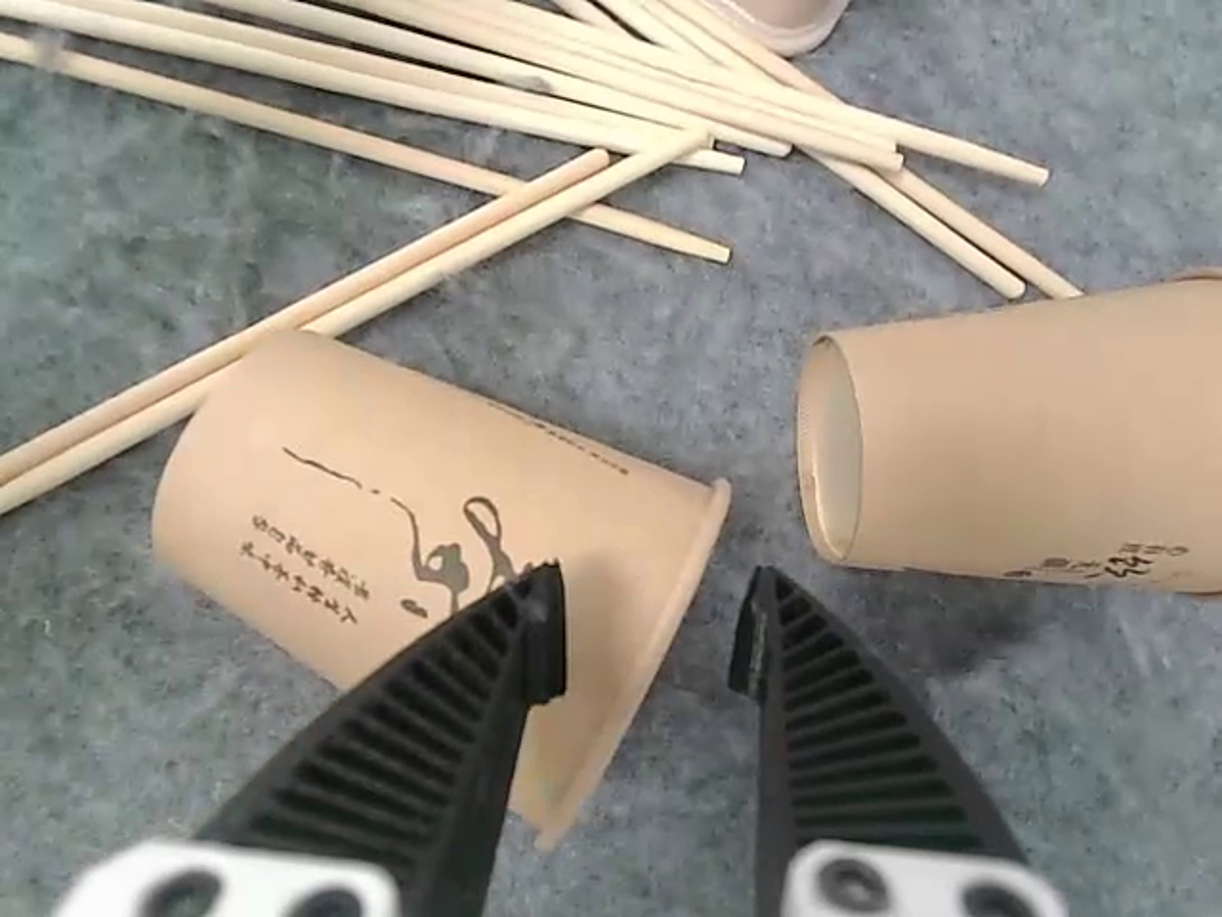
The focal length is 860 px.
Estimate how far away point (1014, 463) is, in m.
0.167
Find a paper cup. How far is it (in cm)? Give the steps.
Location: (346, 497)
Edge pixels: (180, 443), (654, 674)
Span in pixels = √((654 − 180)² + (674 − 443)²) = 527 px
Real span ≈ 8.7 cm
Distance = focal length × real span / span in pixels = 860 × 8.7 / 527 = 14.2 cm
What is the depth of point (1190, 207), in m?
0.259
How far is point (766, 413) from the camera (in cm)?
22.1
